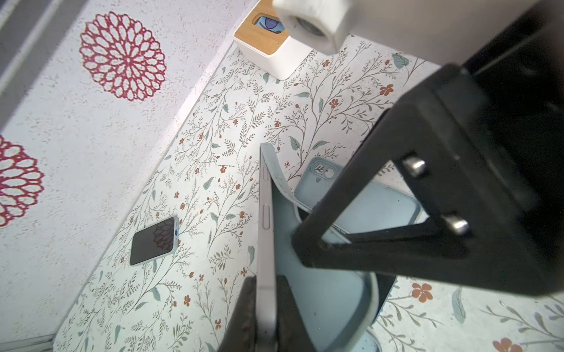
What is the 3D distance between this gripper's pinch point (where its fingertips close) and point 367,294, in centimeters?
6.3

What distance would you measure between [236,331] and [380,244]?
2.58 inches

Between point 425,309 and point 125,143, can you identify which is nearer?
point 425,309

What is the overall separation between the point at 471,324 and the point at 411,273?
7.78 inches

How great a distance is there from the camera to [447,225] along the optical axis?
66 millimetres

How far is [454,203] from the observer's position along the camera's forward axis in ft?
0.20

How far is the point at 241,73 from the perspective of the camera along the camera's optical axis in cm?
50.1

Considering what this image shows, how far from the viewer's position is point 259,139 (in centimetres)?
39.5

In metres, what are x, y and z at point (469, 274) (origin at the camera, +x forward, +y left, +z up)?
(0.063, -0.065, -0.030)

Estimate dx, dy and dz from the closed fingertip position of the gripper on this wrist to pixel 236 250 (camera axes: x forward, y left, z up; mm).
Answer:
(241, 49, -71)

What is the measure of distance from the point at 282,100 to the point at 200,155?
226 millimetres

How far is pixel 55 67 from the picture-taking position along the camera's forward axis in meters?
0.39

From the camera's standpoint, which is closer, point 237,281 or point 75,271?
point 237,281

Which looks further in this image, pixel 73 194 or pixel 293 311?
pixel 73 194

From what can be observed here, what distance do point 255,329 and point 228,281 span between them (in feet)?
0.94

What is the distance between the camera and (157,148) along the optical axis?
22.90 inches

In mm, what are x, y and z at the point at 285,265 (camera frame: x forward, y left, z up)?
(117, -12, -51)

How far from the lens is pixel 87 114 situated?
454 millimetres

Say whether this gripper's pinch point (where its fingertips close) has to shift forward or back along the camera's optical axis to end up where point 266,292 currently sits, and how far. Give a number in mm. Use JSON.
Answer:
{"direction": "back", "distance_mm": 20}

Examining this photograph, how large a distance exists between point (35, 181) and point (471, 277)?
2.237 ft

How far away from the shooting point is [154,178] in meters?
0.54

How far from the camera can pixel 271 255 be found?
8.6 cm

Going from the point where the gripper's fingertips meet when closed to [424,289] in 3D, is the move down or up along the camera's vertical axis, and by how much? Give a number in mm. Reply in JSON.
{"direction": "down", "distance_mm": 61}

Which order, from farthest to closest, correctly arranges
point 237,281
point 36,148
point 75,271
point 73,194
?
point 75,271 → point 73,194 → point 36,148 → point 237,281

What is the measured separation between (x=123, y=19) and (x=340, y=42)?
1.825 ft

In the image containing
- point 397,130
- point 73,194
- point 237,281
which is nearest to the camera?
point 397,130

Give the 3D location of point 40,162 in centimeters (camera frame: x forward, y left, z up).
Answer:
(42.8, 48.9, 2.5)
